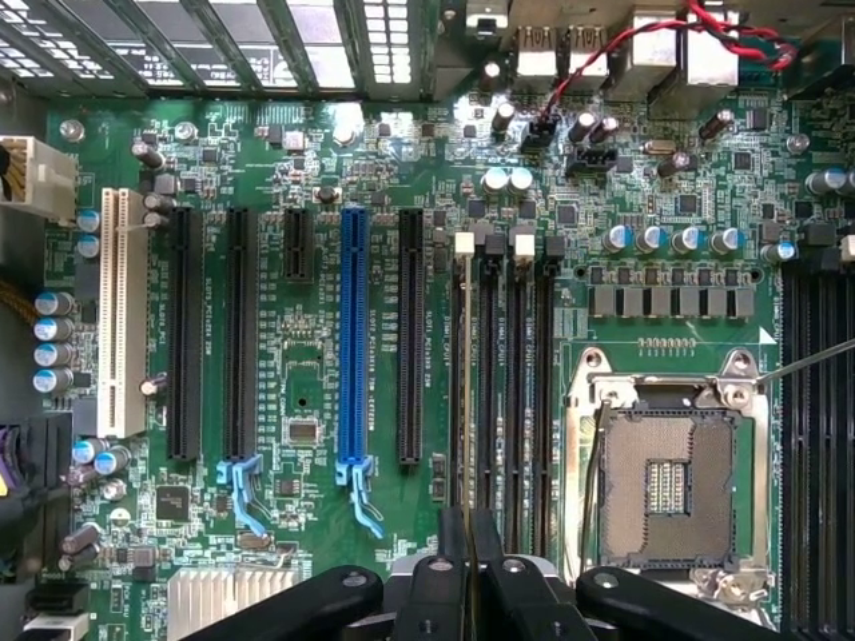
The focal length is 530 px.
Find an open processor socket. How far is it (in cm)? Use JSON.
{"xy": [664, 486], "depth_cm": 19.4}
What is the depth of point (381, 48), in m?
0.161
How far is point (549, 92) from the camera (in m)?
0.195
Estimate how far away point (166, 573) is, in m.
0.192
